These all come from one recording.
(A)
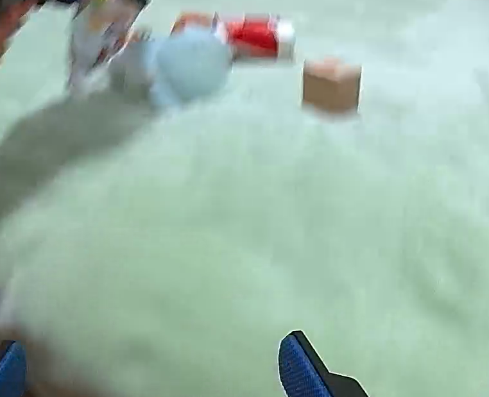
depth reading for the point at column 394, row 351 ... 16 cm
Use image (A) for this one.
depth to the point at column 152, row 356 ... 16 cm
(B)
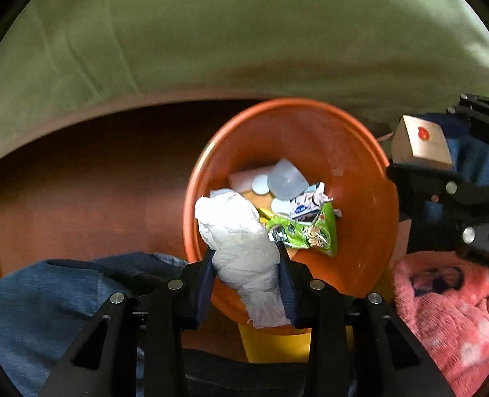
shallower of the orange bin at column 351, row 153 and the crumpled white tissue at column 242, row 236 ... the crumpled white tissue
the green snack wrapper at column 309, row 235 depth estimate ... 26 cm
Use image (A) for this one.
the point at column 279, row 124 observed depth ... 30 cm
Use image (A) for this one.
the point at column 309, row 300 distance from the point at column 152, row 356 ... 8 cm
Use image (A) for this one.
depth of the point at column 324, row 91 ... 31 cm
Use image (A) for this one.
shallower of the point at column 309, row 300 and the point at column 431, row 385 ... the point at column 431, row 385
